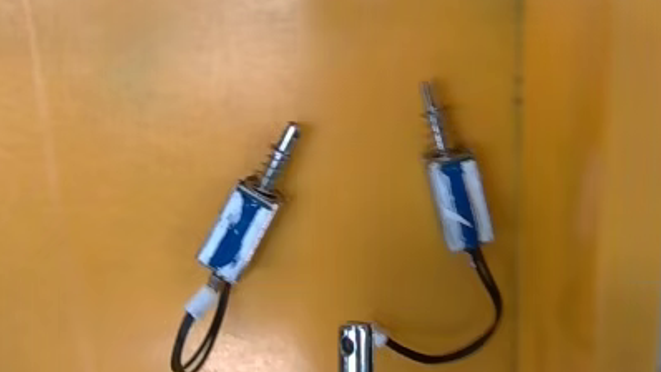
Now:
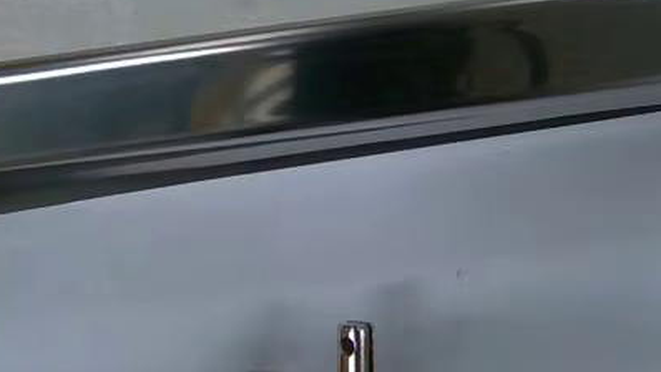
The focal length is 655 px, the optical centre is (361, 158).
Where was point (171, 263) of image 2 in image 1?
out of view
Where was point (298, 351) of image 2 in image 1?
out of view
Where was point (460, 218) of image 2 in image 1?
out of view
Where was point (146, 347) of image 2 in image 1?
out of view
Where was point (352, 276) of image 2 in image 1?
out of view
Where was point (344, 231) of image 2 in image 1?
out of view
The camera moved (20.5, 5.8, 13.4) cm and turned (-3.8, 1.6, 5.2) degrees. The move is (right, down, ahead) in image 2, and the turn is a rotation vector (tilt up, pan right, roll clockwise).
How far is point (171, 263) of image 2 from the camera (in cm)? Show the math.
Match in image 1: out of view, so can't triangulate
Depth ~ 11.4 cm
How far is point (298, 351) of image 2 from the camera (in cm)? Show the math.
Match in image 1: out of view, so can't triangulate
Depth ~ 12.1 cm
